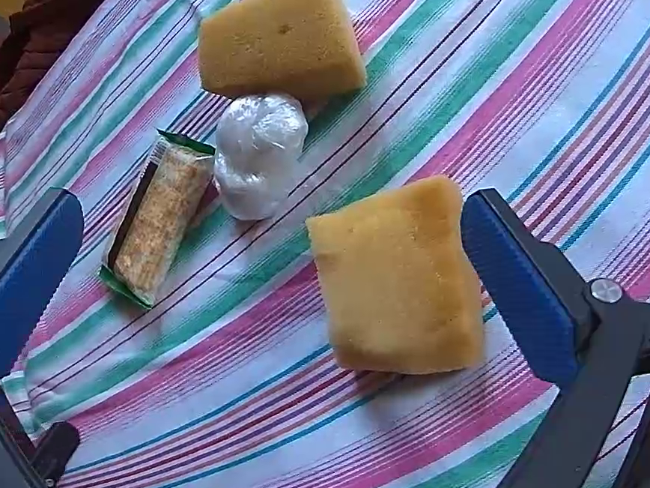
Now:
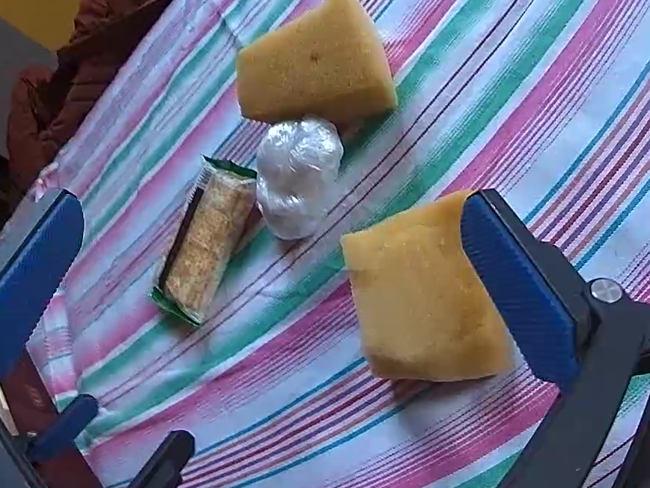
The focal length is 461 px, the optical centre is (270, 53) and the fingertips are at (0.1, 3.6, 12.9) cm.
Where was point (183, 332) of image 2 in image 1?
[133, 314]
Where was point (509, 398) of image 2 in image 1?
[481, 392]
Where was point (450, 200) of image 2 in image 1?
[421, 186]
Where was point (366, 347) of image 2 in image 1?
[332, 336]
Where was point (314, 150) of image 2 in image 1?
[278, 127]
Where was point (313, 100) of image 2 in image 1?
[279, 74]
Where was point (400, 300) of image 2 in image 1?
[370, 288]
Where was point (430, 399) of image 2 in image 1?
[398, 391]
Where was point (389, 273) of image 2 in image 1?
[357, 260]
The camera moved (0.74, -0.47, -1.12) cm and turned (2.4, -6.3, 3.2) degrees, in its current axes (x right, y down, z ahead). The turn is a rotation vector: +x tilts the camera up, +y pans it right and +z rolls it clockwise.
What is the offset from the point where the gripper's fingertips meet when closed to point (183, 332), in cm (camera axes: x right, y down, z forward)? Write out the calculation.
Same point in image 1: (133, 314)
Lens distortion: too large to triangulate
Depth by eye ≈ 25.8 cm
Right of the camera ≈ -5.7 cm
Down from the camera ≈ 18.2 cm
From the fingertips = (right, down, depth) - fingertips = (-5.7, 18.2, 25.8) - (0.1, 3.6, 12.9) = (-5.8, 14.6, 12.9) cm
Between the fingers? no
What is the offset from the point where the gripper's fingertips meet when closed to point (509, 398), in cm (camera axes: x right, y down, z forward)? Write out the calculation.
Same point in image 1: (481, 392)
Lens distortion: too large to triangulate
Depth by eye ≈ 12.1 cm
Right of the camera ≈ 9.1 cm
Down from the camera ≈ 13.2 cm
From the fingertips = (right, down, depth) - fingertips = (9.1, 13.2, 12.1) - (0.1, 3.6, 12.9) = (9.0, 9.6, -0.8) cm
Between the fingers? no
